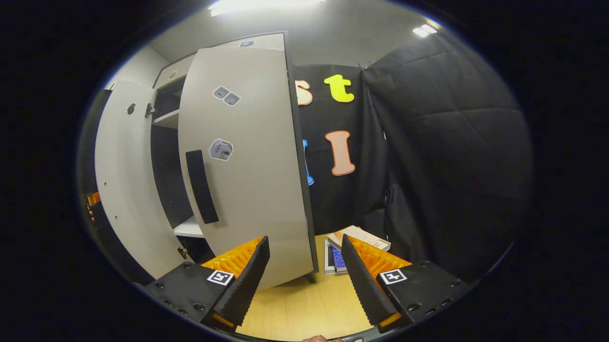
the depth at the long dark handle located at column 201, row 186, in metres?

Around 0.24 m.

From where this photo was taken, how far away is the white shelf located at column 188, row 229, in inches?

Roughly 14 in from the viewpoint.

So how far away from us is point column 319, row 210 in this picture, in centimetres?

The depth is 91 cm.

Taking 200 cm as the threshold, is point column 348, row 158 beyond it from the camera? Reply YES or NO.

NO

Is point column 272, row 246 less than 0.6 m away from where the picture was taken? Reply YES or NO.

YES

